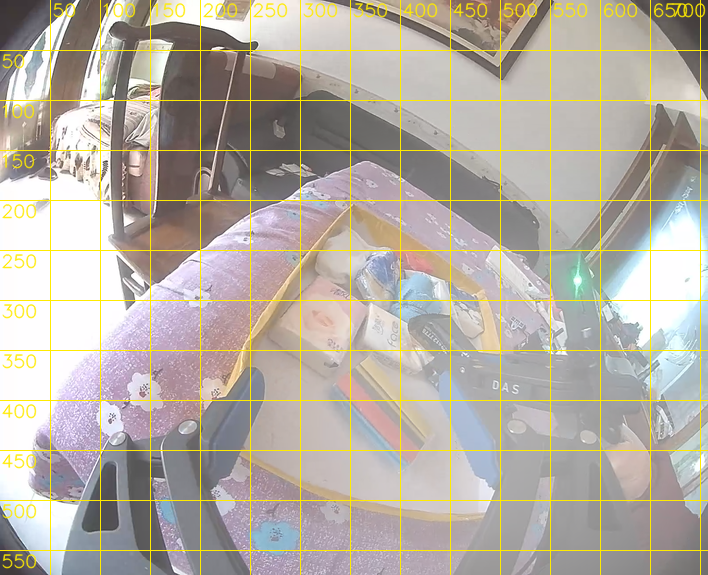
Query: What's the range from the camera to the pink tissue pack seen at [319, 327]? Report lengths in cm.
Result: 19.7 cm
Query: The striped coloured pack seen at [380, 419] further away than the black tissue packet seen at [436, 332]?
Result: nope
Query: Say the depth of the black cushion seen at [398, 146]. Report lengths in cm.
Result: 142.7 cm
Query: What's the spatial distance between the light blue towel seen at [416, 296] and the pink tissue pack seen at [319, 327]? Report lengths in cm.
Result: 11.6 cm
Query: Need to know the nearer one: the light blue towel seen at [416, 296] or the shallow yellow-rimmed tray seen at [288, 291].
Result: the shallow yellow-rimmed tray
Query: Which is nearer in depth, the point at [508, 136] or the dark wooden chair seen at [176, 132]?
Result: the dark wooden chair seen at [176, 132]
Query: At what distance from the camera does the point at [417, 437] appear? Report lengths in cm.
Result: 17.8 cm
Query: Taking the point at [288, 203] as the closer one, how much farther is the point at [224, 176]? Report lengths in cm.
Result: 75.7 cm
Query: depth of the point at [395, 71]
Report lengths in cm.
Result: 130.3 cm
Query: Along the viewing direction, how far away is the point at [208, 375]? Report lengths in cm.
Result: 15.0 cm
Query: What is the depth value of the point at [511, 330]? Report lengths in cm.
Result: 43.2 cm
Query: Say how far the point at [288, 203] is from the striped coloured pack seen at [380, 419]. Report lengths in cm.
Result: 29.1 cm
